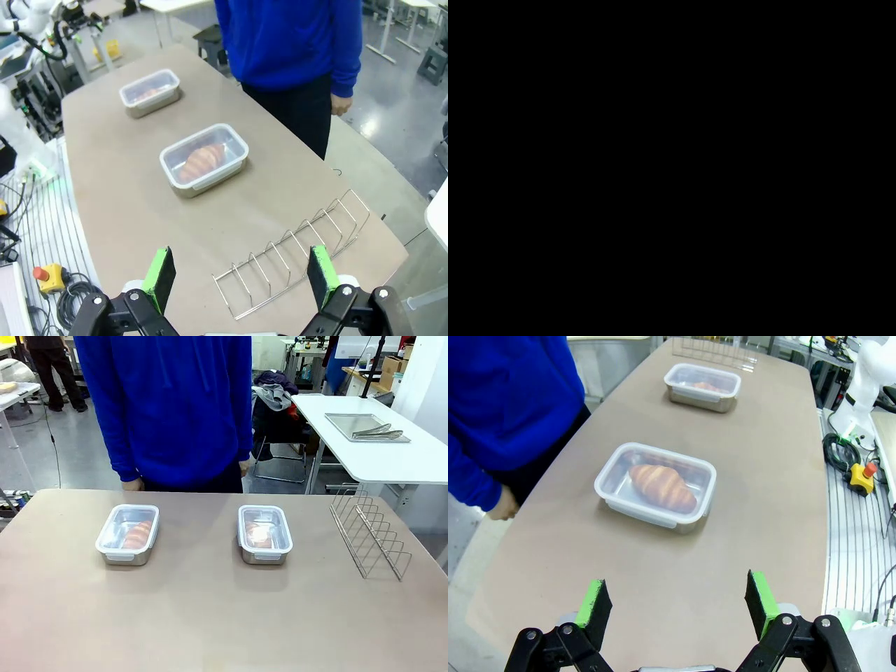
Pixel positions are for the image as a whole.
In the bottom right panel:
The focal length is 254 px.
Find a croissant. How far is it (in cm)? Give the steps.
Location: (662, 486)
Opposite edges: (631, 478), (693, 494)
Apparent size = sqrt((693 - 631)^2 + (494 - 478)^2) = 64 px
Real size ≈ 12.0 cm
Depth = focal length * real size / apparent size = 254 * 12.0 / 64 = 47.6 cm
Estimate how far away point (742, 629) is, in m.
0.347
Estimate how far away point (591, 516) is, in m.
0.450
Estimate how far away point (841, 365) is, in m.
1.291
